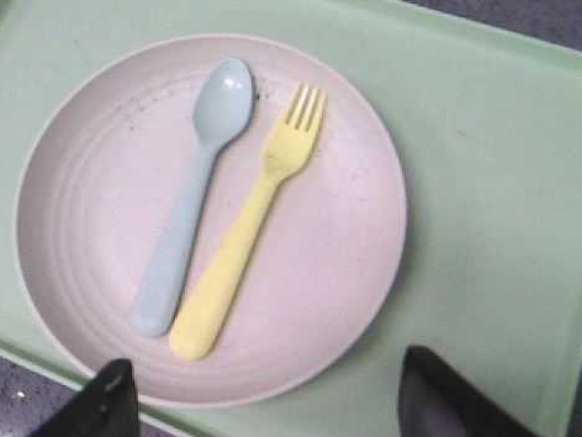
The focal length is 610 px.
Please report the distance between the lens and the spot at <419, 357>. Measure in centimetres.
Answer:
10.9cm.
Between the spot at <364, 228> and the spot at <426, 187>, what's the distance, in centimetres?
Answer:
4.5cm.
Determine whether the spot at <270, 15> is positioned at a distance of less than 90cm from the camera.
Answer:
Yes.
